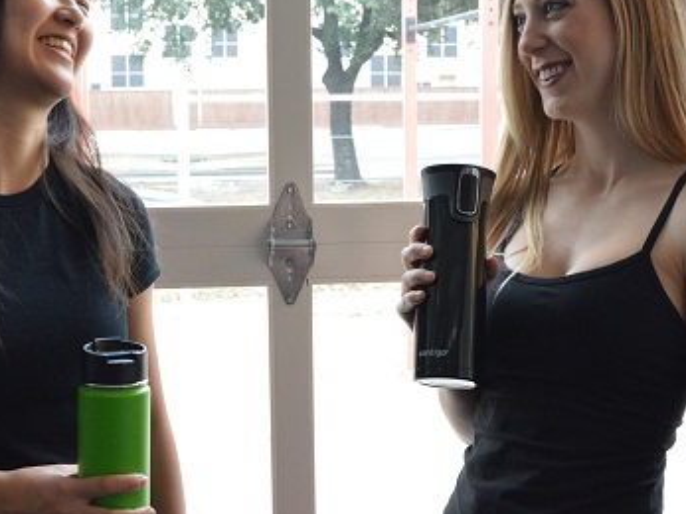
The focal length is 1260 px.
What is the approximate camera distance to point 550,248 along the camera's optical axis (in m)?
1.49

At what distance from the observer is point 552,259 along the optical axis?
147 centimetres

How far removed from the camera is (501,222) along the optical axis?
63.4 inches

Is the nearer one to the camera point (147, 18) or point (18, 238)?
point (18, 238)

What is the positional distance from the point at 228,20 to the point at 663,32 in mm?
765

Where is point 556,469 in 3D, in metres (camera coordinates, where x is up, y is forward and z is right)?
(-0.23, 1.35, 0.23)

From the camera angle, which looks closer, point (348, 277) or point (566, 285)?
point (566, 285)

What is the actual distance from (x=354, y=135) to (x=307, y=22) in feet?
0.65

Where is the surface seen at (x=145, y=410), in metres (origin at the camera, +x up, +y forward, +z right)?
(-0.14, 1.15, -0.18)

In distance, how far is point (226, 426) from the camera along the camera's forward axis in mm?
1995

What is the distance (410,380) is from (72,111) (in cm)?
78

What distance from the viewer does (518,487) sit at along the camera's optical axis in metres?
1.37

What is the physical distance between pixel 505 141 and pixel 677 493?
818 millimetres

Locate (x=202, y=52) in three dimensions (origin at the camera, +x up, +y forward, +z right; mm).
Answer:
(319, 1971, -219)

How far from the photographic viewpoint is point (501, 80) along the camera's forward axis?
5.27ft

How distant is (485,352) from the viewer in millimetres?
1428

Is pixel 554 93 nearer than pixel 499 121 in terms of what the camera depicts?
Yes

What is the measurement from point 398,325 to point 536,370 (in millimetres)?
655

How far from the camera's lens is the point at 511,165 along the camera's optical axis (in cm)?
163

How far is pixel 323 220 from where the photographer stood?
1.92 m

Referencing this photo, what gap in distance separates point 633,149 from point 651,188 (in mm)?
80
